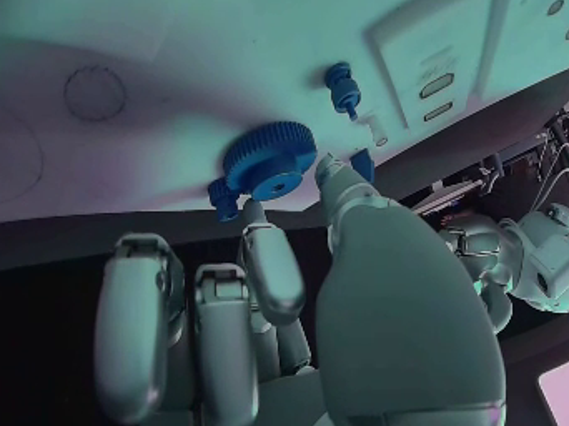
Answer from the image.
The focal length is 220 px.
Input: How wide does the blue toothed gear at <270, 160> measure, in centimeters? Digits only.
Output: 5.3
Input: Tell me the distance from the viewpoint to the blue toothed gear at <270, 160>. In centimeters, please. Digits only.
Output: 12.1
